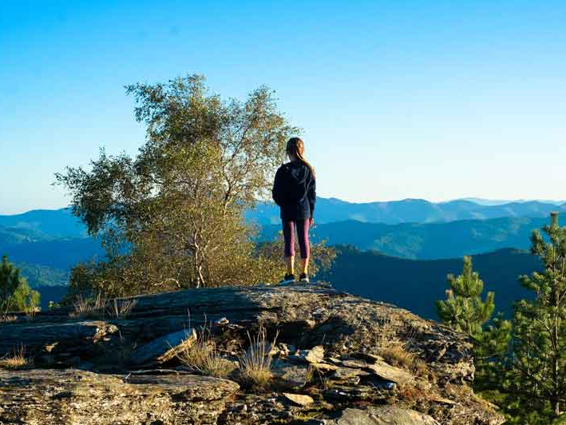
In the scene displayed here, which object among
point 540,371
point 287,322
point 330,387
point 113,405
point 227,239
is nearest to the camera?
point 113,405

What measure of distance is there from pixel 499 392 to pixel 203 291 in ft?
38.4

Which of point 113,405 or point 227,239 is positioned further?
point 227,239

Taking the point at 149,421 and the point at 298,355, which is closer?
the point at 149,421

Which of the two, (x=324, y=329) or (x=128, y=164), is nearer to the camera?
(x=324, y=329)

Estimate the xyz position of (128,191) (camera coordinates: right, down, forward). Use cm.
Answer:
(-929, -128, 3156)

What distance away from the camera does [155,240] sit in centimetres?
2971

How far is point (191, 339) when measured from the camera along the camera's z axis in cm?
938

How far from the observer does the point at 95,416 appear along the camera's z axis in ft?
22.4

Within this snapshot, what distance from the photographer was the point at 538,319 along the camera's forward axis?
1899 centimetres

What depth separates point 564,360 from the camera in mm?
19114

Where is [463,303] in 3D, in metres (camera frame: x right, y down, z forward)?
(7.05, 3.57, 20.10)

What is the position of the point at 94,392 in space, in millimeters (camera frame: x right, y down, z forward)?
(-2515, 2404, 7000)

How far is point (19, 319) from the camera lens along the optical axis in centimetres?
1189

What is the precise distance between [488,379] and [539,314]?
10.9ft

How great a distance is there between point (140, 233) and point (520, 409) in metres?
21.4

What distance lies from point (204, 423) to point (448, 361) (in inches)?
208

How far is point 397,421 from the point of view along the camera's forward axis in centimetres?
784

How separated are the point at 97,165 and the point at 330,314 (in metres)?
24.0

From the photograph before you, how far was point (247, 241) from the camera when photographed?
32.6 m

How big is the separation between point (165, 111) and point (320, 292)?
24632 mm

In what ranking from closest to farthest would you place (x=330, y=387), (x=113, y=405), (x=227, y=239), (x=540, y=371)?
1. (x=113, y=405)
2. (x=330, y=387)
3. (x=540, y=371)
4. (x=227, y=239)

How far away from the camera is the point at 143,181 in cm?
3158
